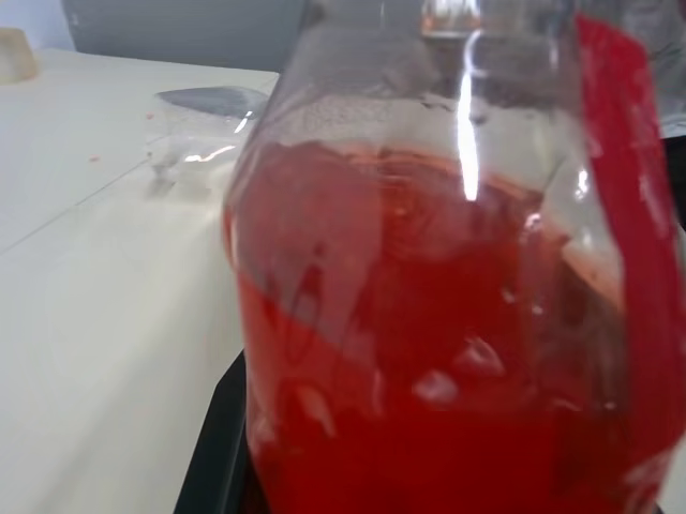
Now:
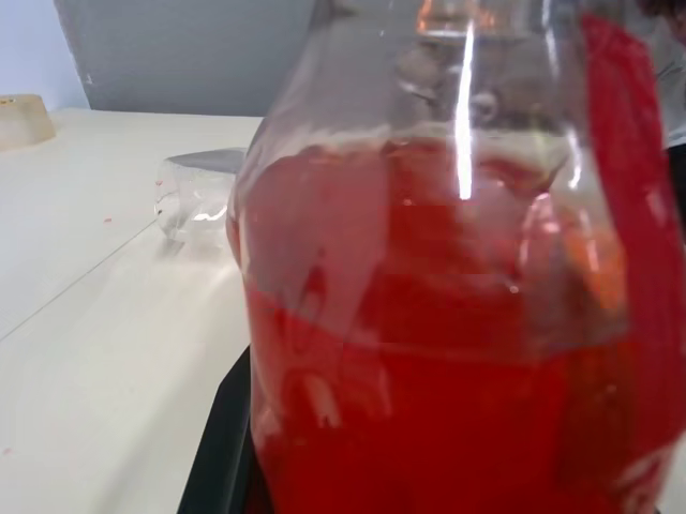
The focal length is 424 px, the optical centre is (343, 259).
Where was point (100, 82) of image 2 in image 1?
[86, 24]
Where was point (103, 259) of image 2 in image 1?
[89, 196]
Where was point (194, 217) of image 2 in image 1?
[185, 159]
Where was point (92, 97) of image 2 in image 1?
[78, 39]
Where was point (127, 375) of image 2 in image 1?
[112, 306]
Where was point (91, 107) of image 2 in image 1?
[76, 49]
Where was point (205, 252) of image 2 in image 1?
[196, 192]
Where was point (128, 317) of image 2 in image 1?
[114, 252]
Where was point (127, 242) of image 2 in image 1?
[114, 180]
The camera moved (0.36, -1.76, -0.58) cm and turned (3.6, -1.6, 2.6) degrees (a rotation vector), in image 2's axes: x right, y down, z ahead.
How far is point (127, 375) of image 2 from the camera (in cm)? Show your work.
In image 1: (112, 306)
Lens distortion: small
Without the rotation = (112, 306) rotated by (-3.6, 1.6, -2.6) degrees = (128, 342)
Parallax in y = 342 − 375 = -33 px
Pixels from centre = 342 − 259 = 83 px
Depth = (focal length × move down − pixels from centre × move ahead) ÷ parallax = (424 × (-1.76) − 83 × (-0.58)) ÷ (-33) = (-746.24 − (-48.14)) ÷ (-33) = -698.1 ÷ (-33) = 21.2 cm
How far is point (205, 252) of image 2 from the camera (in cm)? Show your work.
In image 1: (196, 192)
Lens distortion: small
Without the rotation = (196, 192) rotated by (-3.6, 1.6, -2.6) degrees = (208, 226)
Parallax in y = 226 − 252 = -26 px
Pixels from centre = 226 − 259 = -33 px
Depth = (focal length × move down − pixels from centre × move ahead) ÷ parallax = (424 × (-1.76) − (-33) × (-0.58)) ÷ (-26) = (-746.24 − 19.14) ÷ (-26) = -765.38 ÷ (-26) = 29.4 cm
